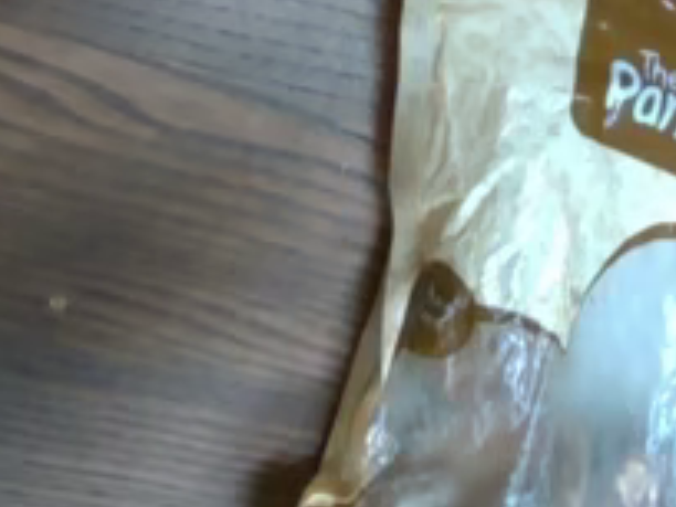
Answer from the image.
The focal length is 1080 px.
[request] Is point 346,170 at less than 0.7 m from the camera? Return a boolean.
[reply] true
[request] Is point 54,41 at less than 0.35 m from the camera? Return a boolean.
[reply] true
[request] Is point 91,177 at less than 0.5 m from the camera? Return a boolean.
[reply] true
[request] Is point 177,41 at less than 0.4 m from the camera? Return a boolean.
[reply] true
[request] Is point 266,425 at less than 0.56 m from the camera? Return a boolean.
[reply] true
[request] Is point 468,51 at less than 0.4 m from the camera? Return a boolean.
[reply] true
